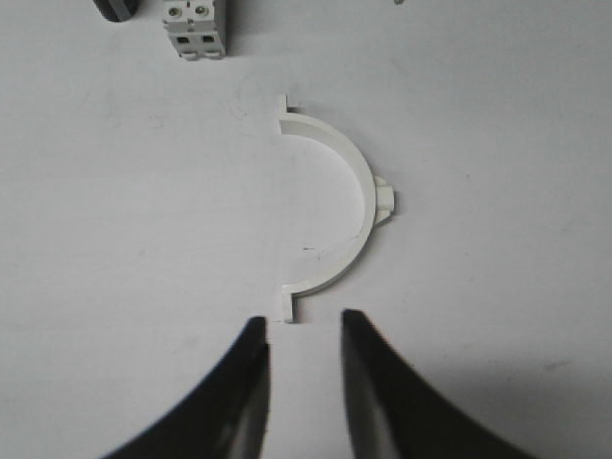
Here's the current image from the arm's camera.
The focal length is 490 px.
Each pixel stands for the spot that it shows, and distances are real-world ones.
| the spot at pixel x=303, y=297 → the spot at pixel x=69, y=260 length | 155 mm. |
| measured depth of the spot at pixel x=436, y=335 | 299 mm. |
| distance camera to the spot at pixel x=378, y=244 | 317 mm. |
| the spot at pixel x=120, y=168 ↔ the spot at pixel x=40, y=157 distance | 58 mm. |
